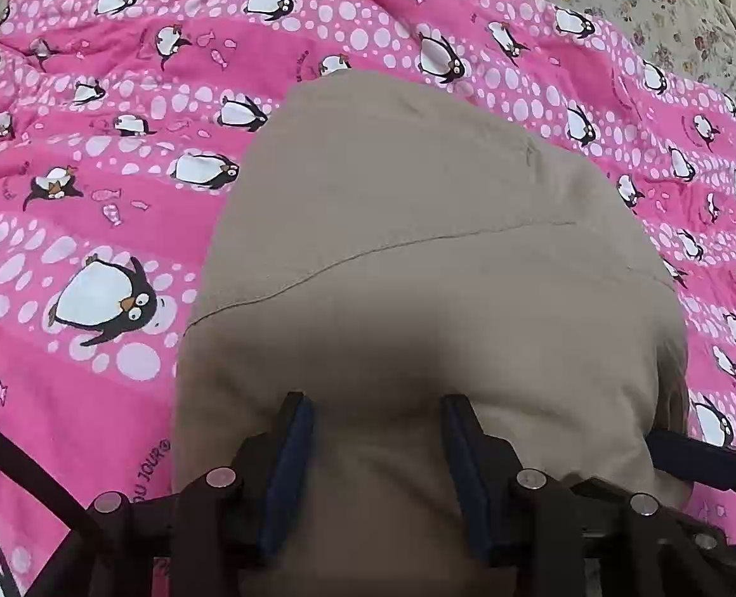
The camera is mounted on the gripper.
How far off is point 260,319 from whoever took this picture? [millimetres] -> about 119 millimetres
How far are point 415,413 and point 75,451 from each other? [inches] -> about 4.5 inches
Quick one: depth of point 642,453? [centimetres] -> about 11.1 centimetres
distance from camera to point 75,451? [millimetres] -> about 96 millimetres
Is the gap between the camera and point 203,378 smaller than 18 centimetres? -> yep
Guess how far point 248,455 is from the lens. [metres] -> about 0.086 metres
